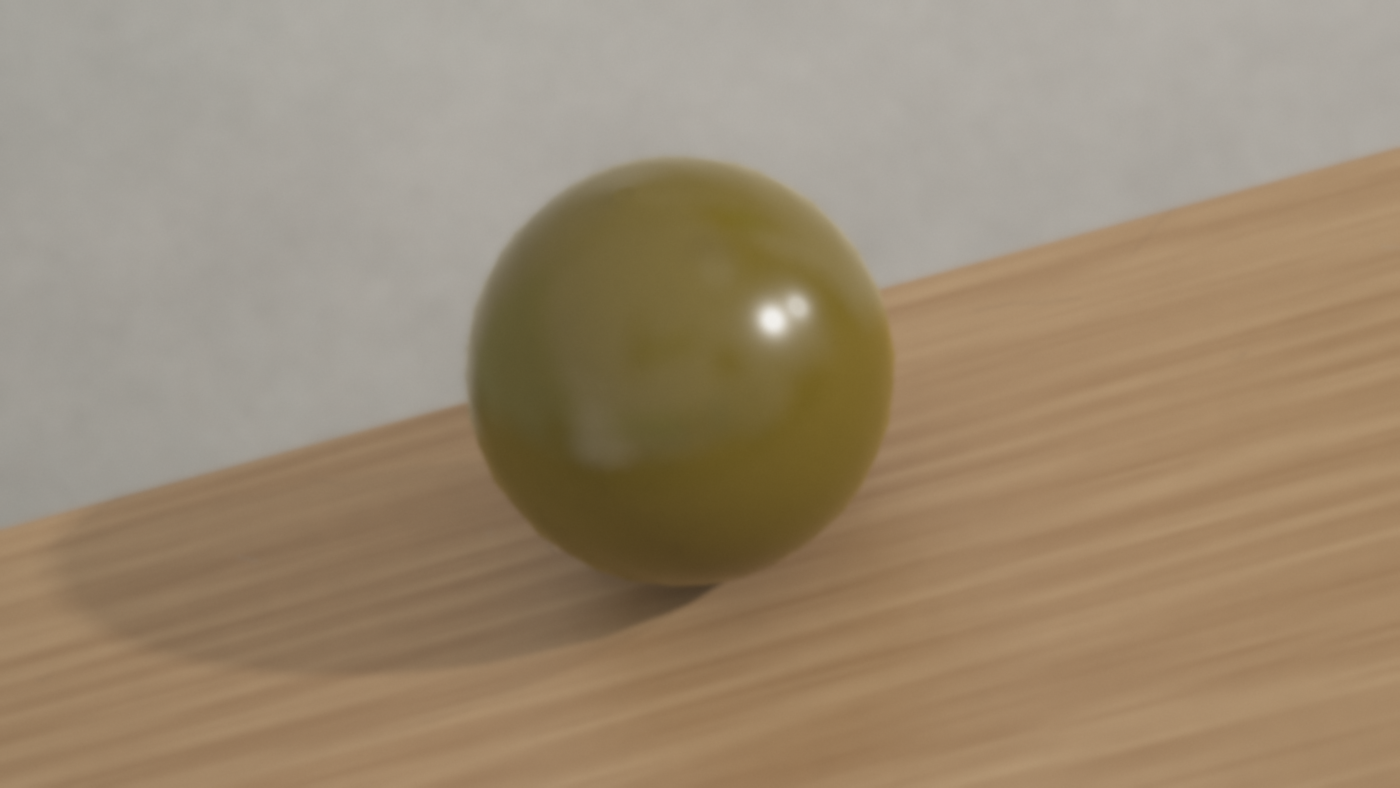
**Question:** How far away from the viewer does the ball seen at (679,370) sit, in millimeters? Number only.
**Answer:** 177

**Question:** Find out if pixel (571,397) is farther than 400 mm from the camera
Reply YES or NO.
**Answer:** NO

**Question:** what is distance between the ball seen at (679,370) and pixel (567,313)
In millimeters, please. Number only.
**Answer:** 15

